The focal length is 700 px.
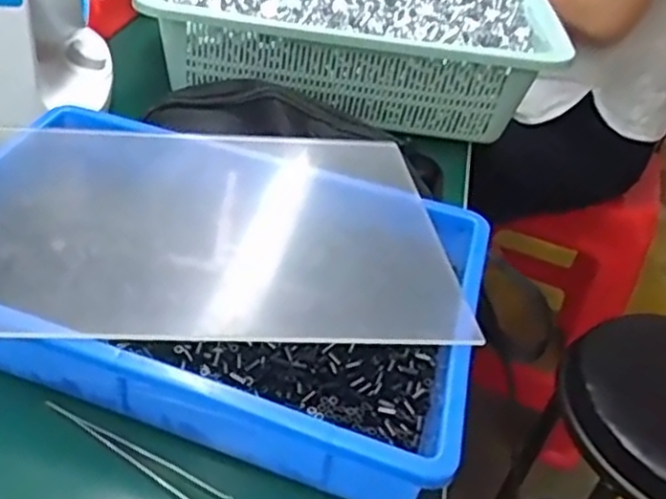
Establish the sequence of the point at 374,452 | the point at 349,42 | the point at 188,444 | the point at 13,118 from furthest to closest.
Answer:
the point at 349,42 > the point at 13,118 > the point at 188,444 > the point at 374,452

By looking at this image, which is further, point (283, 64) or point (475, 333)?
point (283, 64)

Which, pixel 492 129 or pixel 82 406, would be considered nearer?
pixel 82 406

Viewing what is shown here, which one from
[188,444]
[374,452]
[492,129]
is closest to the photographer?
[374,452]

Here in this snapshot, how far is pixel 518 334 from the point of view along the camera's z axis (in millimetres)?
619

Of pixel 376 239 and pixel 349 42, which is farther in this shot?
pixel 349 42

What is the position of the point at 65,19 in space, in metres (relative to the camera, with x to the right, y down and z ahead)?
(-0.249, -0.214, 0.622)

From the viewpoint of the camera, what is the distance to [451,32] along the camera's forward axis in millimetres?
697

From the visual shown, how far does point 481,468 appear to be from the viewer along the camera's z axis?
124.0 cm

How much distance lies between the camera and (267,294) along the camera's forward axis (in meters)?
0.488

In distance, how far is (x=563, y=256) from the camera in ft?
5.504

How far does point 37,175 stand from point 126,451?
22.9 centimetres

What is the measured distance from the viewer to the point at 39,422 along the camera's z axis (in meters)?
0.406

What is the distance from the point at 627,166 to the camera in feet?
3.927

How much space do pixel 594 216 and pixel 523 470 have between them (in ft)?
1.435

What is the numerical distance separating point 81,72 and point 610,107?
832 mm

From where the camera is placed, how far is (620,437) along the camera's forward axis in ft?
2.493

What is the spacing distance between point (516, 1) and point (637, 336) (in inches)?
17.39

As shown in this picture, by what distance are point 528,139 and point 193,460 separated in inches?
35.51

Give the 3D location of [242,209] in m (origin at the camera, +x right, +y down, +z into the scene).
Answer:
(-0.070, -0.031, 0.535)

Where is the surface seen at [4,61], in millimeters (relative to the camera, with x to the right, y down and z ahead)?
(-281, -161, 568)

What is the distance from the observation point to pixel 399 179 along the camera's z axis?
570mm

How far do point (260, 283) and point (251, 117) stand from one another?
182 millimetres
